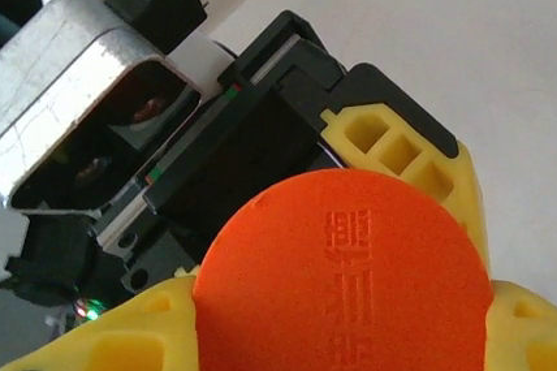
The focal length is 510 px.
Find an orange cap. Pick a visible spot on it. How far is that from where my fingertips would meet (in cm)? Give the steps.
Where the fingertips would meet: at (347, 315), depth ≈ 9.4 cm
Orange cap: at (344, 292), depth ≈ 7.9 cm
Ahead = object depth − fingertip depth = 7.9 − 9.4 = -1.5 cm
Right of the fingertips ≈ -0.1 cm
Down from the fingertips ≈ -0.9 cm
Total distance = √(ahead² + right² + down²) = √((-1.5)² + (-0.1)² + (-0.9)²) = 1.8 cm
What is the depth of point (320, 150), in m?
0.18
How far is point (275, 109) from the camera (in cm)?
16.0
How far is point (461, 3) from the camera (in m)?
0.49
